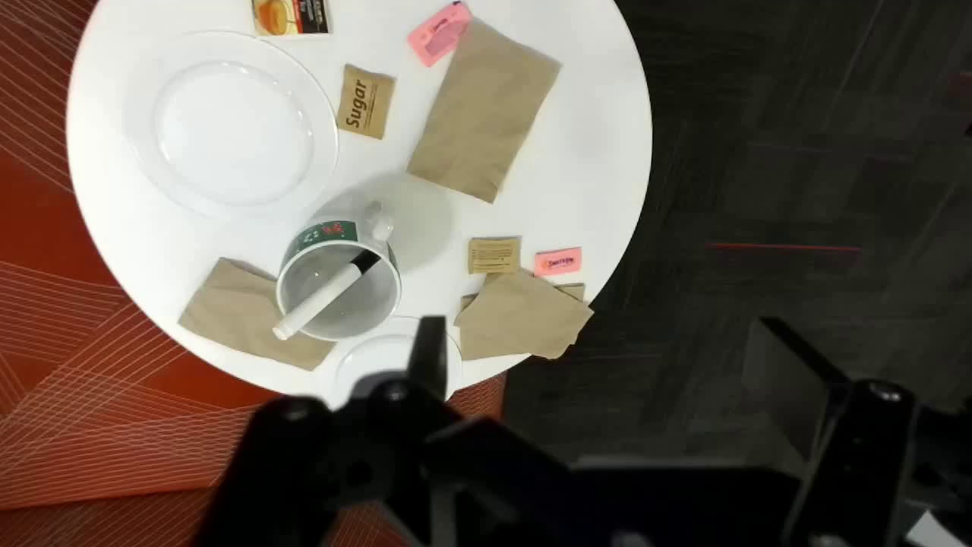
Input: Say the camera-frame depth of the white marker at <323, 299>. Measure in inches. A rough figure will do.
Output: 22 in
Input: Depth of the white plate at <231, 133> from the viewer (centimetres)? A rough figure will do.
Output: 54 cm
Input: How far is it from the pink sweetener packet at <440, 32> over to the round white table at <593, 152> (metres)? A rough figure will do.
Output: 0.22 m
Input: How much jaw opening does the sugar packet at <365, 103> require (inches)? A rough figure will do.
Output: 2 in
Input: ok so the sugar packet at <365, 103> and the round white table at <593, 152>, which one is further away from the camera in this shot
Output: The round white table
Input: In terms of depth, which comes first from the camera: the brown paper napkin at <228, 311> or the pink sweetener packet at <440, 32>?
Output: The pink sweetener packet
